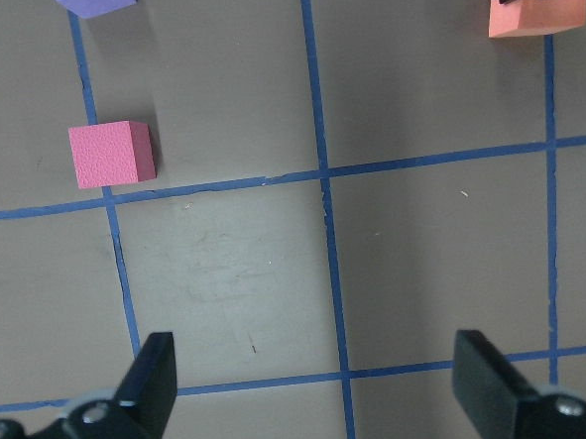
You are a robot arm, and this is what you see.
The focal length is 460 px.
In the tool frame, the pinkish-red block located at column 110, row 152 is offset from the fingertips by 7.1 inches to the left, 1.9 inches up and 11.7 inches forward.
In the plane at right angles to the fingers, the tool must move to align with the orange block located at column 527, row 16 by 7.9 inches to the right and 6.6 inches up.
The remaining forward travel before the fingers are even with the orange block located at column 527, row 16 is 11.6 inches.
